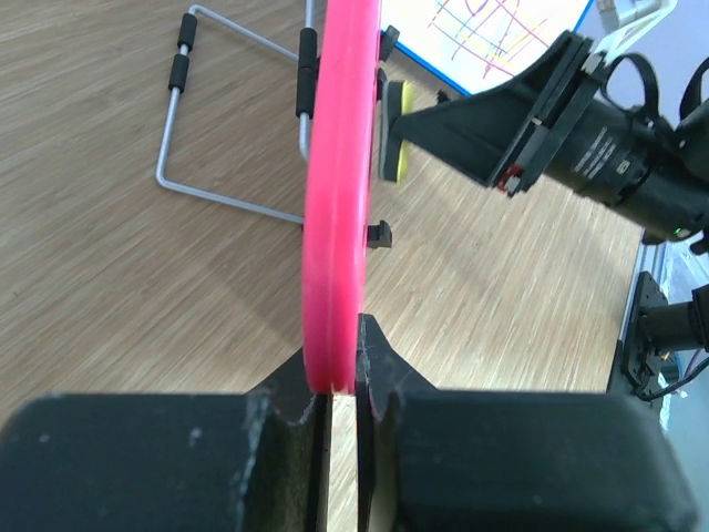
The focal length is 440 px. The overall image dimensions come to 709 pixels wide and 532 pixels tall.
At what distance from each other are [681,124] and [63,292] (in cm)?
35.7

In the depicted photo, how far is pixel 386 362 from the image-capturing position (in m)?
0.10

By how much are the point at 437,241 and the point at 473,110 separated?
0.15 meters

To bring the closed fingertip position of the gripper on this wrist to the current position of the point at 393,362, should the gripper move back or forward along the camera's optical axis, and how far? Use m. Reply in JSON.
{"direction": "back", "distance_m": 0.050}

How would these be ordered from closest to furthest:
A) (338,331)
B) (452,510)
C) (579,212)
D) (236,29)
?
(452,510), (338,331), (236,29), (579,212)

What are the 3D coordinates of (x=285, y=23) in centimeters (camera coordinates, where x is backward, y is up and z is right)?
(-37.4, 21.2, -6.1)

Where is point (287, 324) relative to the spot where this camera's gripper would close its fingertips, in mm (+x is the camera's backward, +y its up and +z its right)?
(-152, -20, -44)

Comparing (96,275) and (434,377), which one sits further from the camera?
(434,377)

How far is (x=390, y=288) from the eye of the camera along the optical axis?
365 mm

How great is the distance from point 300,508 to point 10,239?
241 millimetres

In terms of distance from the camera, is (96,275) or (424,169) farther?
(424,169)

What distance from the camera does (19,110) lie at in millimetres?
240

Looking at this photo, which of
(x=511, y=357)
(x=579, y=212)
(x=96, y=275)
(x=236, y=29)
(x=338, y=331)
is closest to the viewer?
(x=338, y=331)

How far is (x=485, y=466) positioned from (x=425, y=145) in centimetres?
28.7

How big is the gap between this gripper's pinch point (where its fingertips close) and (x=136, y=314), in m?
0.16

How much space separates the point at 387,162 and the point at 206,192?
0.12 meters

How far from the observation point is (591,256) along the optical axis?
1.921ft

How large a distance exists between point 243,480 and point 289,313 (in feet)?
0.91

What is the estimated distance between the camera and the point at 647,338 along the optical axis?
22.85 inches

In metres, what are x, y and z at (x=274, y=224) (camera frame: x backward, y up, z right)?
(-0.316, 0.032, -0.059)

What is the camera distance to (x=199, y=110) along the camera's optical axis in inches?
12.01

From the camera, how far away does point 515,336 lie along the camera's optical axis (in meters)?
0.44

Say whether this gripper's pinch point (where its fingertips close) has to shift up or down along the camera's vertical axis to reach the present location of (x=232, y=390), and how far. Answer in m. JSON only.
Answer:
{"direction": "down", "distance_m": 0.057}

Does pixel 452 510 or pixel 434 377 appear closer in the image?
pixel 452 510

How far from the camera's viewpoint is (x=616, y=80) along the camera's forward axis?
673 millimetres

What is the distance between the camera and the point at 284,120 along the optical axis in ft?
1.13

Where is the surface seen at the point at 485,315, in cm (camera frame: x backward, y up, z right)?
(-42.5, -4.6, 12.8)
